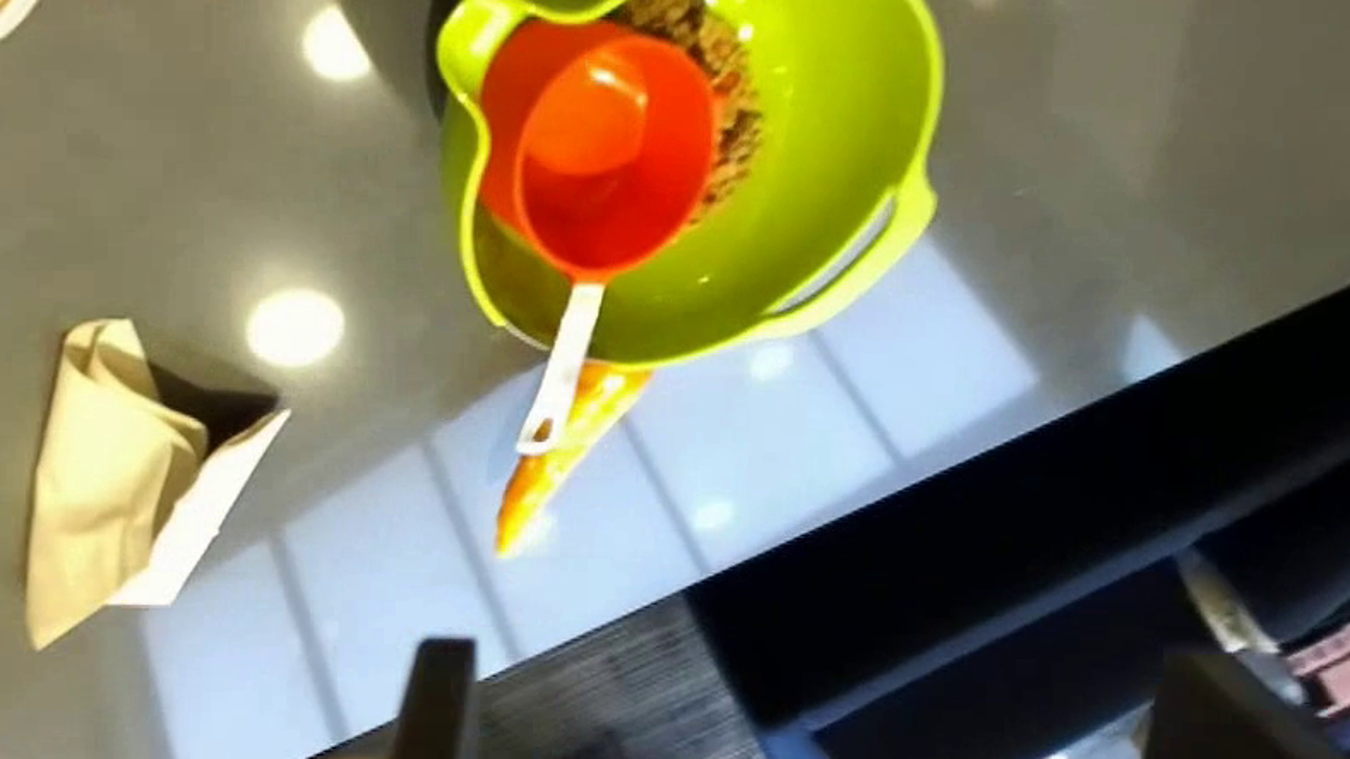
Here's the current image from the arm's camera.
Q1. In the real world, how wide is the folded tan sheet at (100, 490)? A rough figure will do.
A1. Width-wise, the folded tan sheet at (100, 490) comes in at 9 cm.

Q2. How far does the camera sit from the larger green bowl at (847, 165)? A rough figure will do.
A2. The larger green bowl at (847, 165) appears at a camera distance of 51 cm.

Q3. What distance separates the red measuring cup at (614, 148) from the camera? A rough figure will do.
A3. The red measuring cup at (614, 148) lies at roughly 49 cm from the camera.

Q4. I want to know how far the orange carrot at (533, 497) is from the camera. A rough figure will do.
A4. The estimated depth of the orange carrot at (533, 497) from the camera is 66 cm.

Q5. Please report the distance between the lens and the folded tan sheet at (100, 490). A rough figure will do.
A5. The range from the camera to the folded tan sheet at (100, 490) is 56 cm.

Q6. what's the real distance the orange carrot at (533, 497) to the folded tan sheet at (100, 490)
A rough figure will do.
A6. Measured point to point, the orange carrot at (533, 497) and the folded tan sheet at (100, 490) are 21 cm apart.

